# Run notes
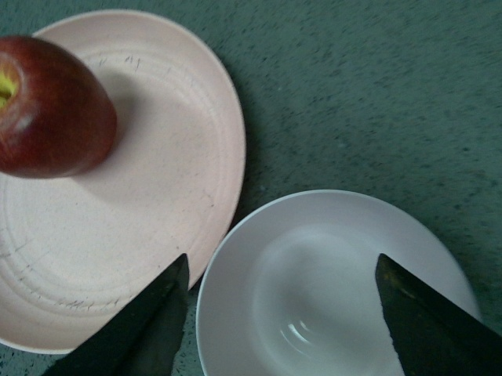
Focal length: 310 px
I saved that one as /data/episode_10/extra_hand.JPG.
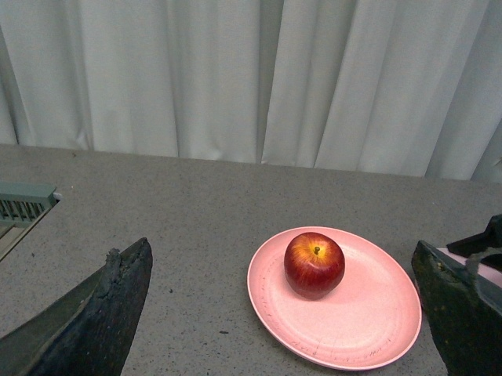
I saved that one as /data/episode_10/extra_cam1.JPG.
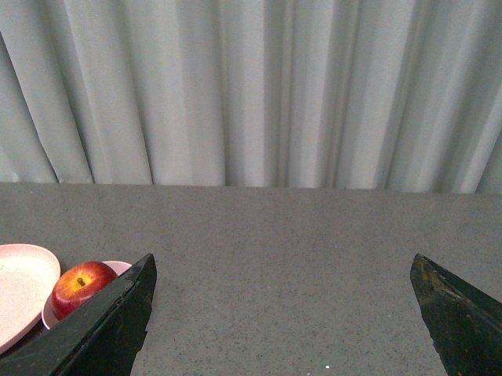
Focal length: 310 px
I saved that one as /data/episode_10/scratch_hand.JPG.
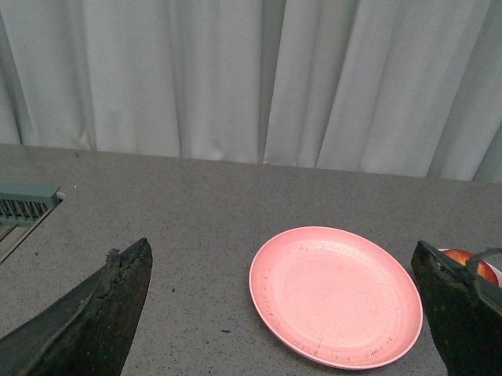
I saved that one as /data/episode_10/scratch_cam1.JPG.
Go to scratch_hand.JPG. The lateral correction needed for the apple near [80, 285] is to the left.
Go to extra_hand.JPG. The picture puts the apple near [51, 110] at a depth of 16.0 centimetres.
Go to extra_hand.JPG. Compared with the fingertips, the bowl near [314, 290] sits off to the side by 2.8 centimetres right.
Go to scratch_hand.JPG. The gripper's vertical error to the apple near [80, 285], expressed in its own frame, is 20.1 centimetres down.
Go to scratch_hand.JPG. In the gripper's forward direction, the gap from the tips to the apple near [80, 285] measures 17.7 centimetres.
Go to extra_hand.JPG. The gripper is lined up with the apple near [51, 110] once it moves 11.2 centimetres left and 2.6 centimetres up.
